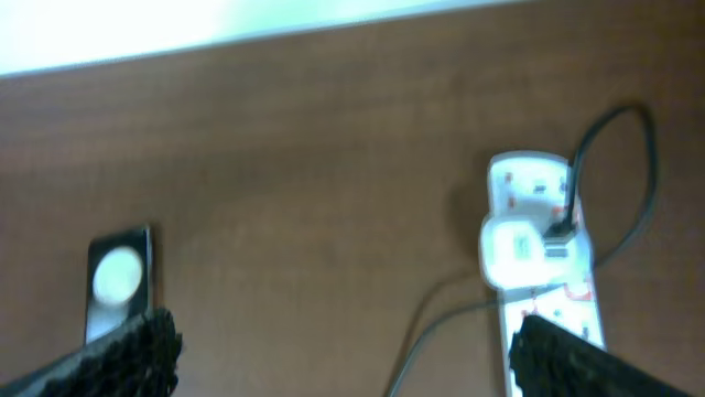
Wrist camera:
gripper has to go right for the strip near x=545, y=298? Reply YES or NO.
YES
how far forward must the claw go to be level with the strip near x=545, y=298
The strip near x=545, y=298: 0.134 meters.
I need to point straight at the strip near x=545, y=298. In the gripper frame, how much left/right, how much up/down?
It's 0.142 meters right and 0.103 meters down.
